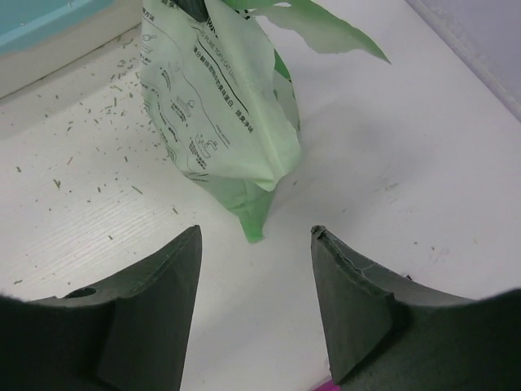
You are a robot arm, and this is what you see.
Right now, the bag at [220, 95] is 0.152 m from the gripper tips.
